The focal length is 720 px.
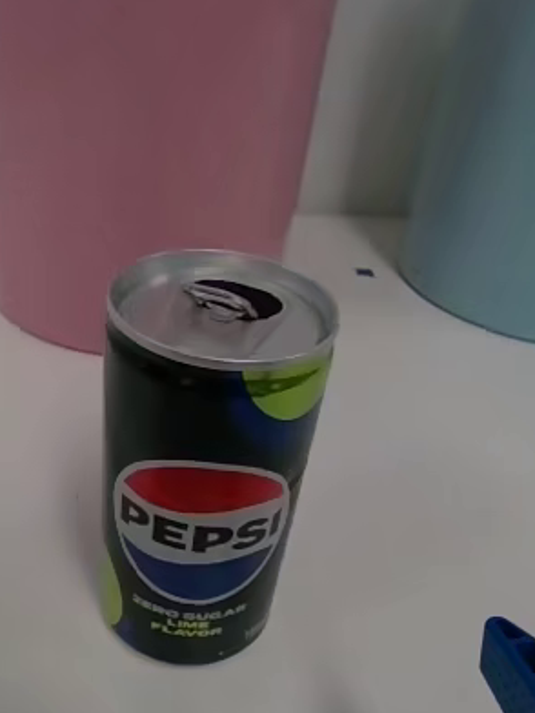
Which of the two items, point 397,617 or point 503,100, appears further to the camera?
point 503,100

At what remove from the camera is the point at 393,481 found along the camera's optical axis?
0.276 metres

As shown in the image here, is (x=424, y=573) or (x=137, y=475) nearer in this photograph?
(x=137, y=475)

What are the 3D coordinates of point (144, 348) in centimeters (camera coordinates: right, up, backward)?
(-2.4, 0.1, -14.2)

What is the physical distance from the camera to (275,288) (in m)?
0.175

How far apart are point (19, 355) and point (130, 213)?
0.083 m

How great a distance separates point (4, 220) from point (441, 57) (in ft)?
1.027

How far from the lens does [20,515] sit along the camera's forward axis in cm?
22.9

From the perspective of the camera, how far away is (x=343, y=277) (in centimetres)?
43.8

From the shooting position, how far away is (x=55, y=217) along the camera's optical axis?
0.292 metres

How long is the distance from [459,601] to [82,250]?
0.646 feet

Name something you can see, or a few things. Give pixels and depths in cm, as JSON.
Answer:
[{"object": "pink bin", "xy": [142, 79], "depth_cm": 26.4}, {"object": "can", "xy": [219, 459], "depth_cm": 15.2}]

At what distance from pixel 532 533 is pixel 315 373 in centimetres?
15.0

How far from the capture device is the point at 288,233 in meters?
0.356

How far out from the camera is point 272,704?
18.2cm

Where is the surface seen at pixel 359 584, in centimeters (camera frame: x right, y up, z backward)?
(3.0, -7.3, -22.5)

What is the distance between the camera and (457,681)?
0.197 m

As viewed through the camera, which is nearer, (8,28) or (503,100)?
(8,28)
